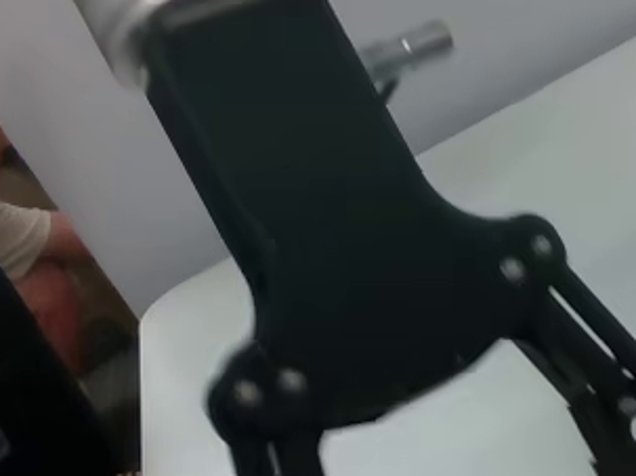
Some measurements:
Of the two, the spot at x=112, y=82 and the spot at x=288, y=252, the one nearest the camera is the spot at x=288, y=252.
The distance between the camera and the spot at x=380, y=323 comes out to 307 mm.
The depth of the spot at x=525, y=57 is 782 mm.
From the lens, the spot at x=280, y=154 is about 308 mm away.
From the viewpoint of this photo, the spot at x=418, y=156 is 803 mm away.
